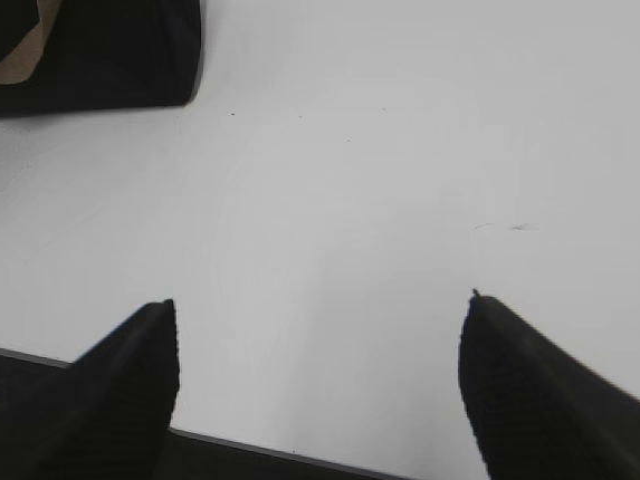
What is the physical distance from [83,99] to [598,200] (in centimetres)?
39.9

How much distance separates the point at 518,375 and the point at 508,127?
381 millimetres

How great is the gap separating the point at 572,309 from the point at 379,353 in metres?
0.131

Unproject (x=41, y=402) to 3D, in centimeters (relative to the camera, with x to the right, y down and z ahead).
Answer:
(-4.0, 2.3, 8.0)

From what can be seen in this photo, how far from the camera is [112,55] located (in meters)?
0.409

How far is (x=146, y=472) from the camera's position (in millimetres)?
103

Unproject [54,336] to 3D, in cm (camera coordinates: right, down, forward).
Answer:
(-16.3, 5.9, 34.3)

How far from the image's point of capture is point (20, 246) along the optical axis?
0.378 meters

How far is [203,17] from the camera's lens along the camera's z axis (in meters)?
0.505

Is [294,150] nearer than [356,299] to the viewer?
No

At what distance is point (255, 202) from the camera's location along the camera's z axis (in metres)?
0.397

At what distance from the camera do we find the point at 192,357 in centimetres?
33.7

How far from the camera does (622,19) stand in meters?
0.507

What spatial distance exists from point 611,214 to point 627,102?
0.395 feet

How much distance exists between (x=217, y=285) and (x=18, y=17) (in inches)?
9.22

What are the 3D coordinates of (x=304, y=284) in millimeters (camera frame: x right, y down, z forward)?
(-10, 29, 363)

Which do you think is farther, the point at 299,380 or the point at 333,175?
the point at 333,175

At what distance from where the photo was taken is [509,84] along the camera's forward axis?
1.517ft

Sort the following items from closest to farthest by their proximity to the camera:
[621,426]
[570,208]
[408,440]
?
[621,426], [408,440], [570,208]

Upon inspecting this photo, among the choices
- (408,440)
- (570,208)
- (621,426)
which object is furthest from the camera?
(570,208)

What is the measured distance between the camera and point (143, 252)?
1.231 ft

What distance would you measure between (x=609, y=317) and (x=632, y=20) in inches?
12.36

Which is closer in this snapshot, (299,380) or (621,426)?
(621,426)
